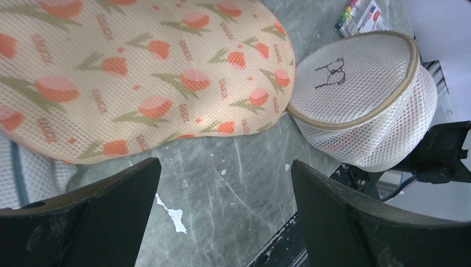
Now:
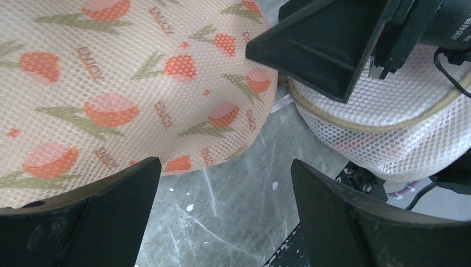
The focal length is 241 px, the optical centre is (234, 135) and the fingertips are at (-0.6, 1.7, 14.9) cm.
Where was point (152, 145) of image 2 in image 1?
[213, 108]
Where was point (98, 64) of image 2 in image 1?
[190, 51]
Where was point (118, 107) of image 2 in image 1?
[198, 78]
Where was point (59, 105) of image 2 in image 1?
[165, 73]
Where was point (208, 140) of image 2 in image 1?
[247, 113]
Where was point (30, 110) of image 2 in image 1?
[148, 75]
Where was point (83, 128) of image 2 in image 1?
[176, 88]
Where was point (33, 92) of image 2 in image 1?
[151, 64]
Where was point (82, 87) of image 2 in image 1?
[179, 63]
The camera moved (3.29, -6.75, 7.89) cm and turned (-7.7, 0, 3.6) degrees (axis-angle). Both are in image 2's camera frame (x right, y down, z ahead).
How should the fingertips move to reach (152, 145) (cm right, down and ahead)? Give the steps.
Match in image 1: (213, 108)
Lens distortion: small
With the camera's turn undone = (213, 108) rotated by (7.7, 0, -3.6) degrees = (210, 76)
Disparity in y = 76 - 145 = -69 px
Pixels from centre = 76 - 135 = -59 px
Depth = (focal length × move down - pixels from centre × move ahead) / disparity = (241 × (-6.75) - (-59) × 7.89) / (-69) = (-1626.75 - (-465.51)) / (-69) = -1161.24 / (-69) = 16.8 cm
Right of the camera = (x - centre x) × depth / focal length = (152 - 234) × 16.8 / 241 = -5.7 cm
Down from the camera = (y - centre y) × depth / focal length = (145 - 135) × 16.8 / 241 = 0.7 cm
From the fingertips = (right, down, depth) - fingertips = (-5.7, 0.7, 16.8) - (-0.6, 1.7, 14.9) = (-5.1, -1.0, 1.9) cm
Between the fingers? no
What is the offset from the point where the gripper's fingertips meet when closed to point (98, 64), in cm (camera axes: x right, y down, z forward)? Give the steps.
Match in image 1: (190, 51)
Lens distortion: small
With the camera's turn undone = (190, 51) rotated by (7.7, 0, -3.6) degrees = (181, 16)
Disparity in x = 181 - 98 = 83 px
Pixels from centre = 181 - 234 = -53 px
Depth = (focal length × move right - pixels from centre × move ahead) / disparity = (241 × 3.29 - (-53) × 7.89) / 83 = (792.89 - (-418.17)) / 83 = 1211.06 / 83 = 14.6 cm
Right of the camera ≈ -8.4 cm
Down from the camera ≈ -4.3 cm
From the fingertips = (right, down, depth) - fingertips = (-8.4, -4.3, 14.6) - (-0.6, 1.7, 14.9) = (-7.8, -6.0, -0.3) cm
Between the fingers? no
